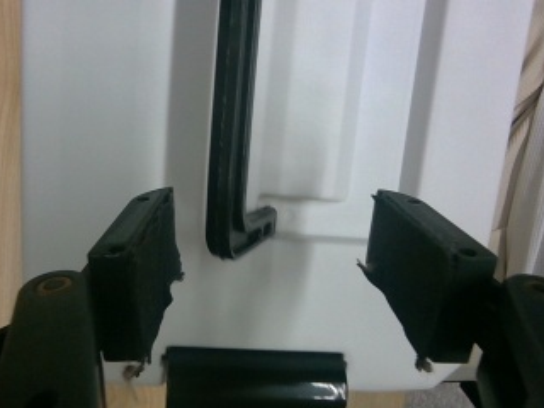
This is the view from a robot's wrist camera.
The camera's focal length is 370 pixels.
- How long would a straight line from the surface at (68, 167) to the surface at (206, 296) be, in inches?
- 2.5in
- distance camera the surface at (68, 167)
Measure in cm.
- 11.6cm
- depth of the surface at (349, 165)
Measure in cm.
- 13.6cm
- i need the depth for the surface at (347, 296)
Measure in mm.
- 143mm
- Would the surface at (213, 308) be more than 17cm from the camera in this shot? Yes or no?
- No
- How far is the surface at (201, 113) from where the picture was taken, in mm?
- 112mm
